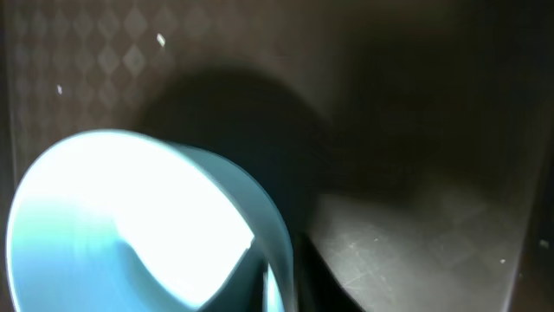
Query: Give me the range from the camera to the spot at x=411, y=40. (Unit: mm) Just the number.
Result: 100
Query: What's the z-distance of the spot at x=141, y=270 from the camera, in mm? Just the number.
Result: 149
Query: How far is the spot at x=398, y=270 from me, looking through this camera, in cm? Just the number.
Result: 11.2
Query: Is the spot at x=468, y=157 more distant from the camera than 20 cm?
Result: no
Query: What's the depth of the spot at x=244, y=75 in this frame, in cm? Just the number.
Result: 12.3
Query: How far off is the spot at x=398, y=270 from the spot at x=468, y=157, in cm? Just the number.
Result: 5.1
